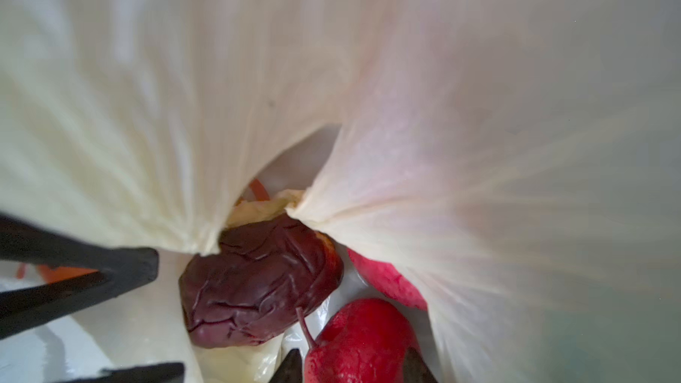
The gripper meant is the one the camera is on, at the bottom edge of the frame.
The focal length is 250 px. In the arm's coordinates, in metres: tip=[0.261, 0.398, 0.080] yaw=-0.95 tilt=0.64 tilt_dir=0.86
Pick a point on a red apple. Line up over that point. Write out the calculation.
Red apple: pixel (359, 380)
Spot straight below the gripper: (363, 345)
Offset right in the picture ≈ -0.001 m
Offset up in the picture ≈ -0.013 m
Picture right, in the arm's axes = (cos(yaw), sin(yaw)) = (cos(-0.95), sin(-0.95)) = (0.582, -0.813)
Picture up, in the arm's axes = (-sin(yaw), cos(yaw)) = (0.813, 0.582)
Move = offset right × picture right + offset up × picture up = -0.001 × (0.582, -0.813) + (-0.013) × (0.813, 0.582) = (-0.011, -0.007) m
Goal = tip + move = (0.261, 0.398) + (-0.011, -0.007) = (0.250, 0.391) m
Distance to move = √((-0.011)² + (-0.007)²) = 0.013 m
Already lined up (within 0.02 m)? 0.013 < 0.02, so yes
